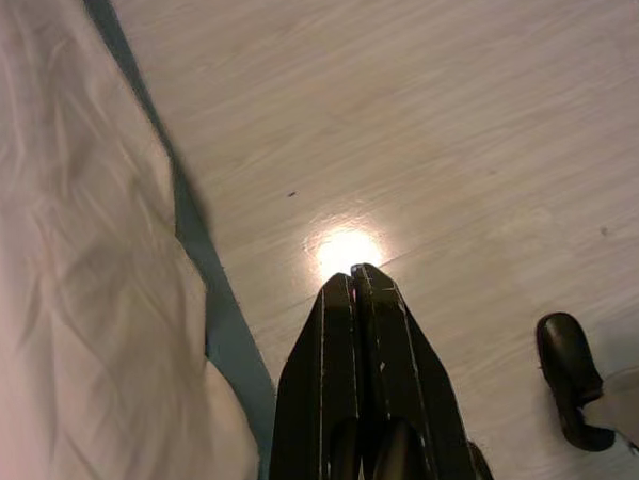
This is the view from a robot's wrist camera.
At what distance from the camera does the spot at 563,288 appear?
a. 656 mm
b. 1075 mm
a.
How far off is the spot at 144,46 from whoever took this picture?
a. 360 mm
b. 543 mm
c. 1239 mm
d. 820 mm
d.
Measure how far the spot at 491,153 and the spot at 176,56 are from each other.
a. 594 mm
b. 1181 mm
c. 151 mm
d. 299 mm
a.
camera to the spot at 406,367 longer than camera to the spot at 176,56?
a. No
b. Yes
a.
